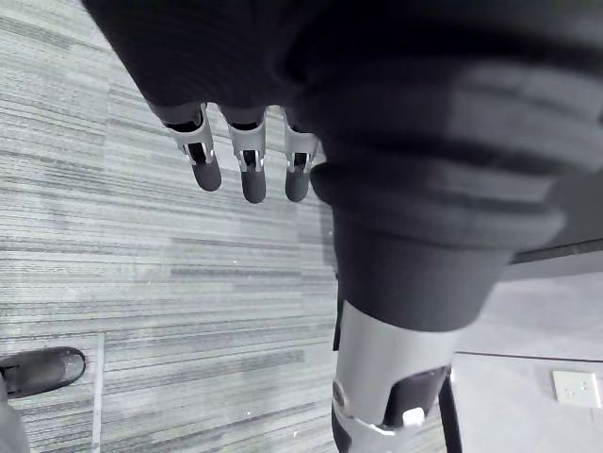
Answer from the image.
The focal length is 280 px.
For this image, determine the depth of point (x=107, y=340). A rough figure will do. 52 cm.
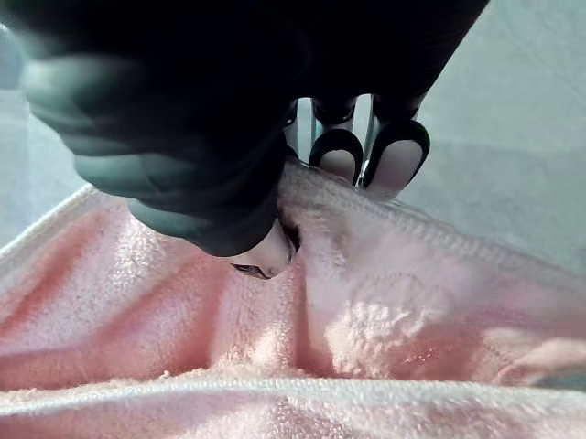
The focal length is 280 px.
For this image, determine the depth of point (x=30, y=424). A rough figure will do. 12 cm.
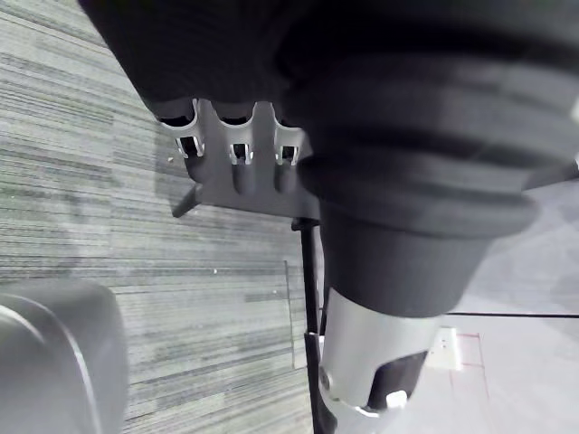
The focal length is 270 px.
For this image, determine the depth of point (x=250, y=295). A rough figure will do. 72 cm.
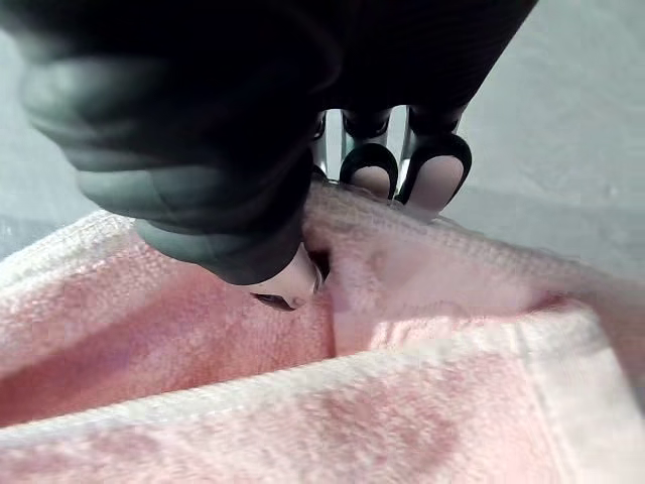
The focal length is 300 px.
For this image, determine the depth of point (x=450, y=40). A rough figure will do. 6 cm.
